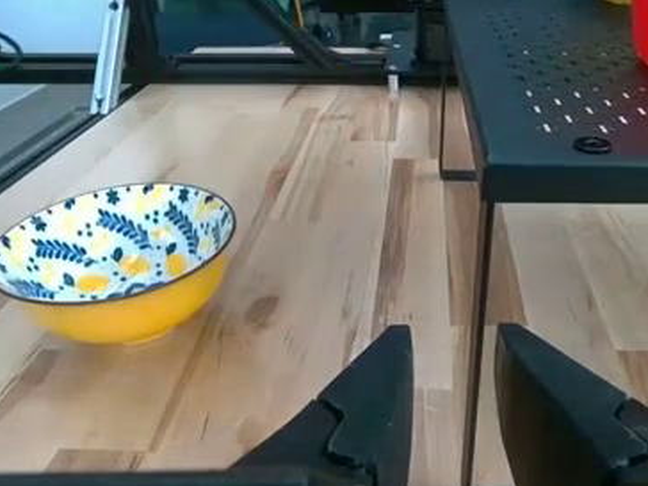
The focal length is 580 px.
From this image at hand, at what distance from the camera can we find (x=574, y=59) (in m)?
0.216

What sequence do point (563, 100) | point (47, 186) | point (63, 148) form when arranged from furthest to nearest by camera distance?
point (63, 148), point (47, 186), point (563, 100)

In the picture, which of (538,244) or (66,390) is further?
(538,244)

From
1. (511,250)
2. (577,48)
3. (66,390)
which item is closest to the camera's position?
(577,48)

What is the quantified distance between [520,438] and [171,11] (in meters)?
0.764

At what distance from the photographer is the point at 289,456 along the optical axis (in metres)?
0.061

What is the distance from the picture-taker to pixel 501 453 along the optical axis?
24.7 centimetres

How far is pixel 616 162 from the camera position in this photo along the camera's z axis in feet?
0.449

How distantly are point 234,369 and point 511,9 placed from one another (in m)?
0.241

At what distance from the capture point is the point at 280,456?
2.41 inches

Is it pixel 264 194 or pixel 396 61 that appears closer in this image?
pixel 264 194

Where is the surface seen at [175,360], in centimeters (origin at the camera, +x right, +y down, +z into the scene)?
(-7.7, 6.2, 31.9)

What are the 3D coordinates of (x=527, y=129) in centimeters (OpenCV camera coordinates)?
(5.8, -3.2, 15.8)

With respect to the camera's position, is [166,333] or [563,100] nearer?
[563,100]

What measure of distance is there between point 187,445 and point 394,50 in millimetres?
605

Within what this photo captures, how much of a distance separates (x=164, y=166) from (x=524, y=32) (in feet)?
1.212

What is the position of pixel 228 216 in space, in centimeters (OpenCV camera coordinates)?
(-5.1, -1.5, 33.3)

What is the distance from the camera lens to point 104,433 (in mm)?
281

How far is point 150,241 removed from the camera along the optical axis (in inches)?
14.59

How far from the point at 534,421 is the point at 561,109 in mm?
122

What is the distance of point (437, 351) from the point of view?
1.000ft

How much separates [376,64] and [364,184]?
0.293 m

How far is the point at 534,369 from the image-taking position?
8.0cm
